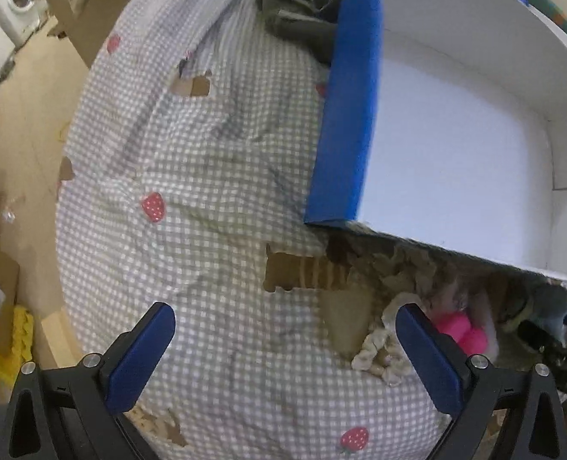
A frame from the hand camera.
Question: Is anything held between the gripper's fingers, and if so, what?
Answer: No, nothing is held

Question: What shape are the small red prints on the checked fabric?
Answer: Strawberry or heart shaped

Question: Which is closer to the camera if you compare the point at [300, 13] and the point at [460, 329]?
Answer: point at [460, 329]

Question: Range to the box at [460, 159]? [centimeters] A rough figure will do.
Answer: 21

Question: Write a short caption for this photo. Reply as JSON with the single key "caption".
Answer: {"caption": "A view past two dark fingertips of a patterned cloth and a white container"}

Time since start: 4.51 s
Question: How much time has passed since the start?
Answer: 4.51 s

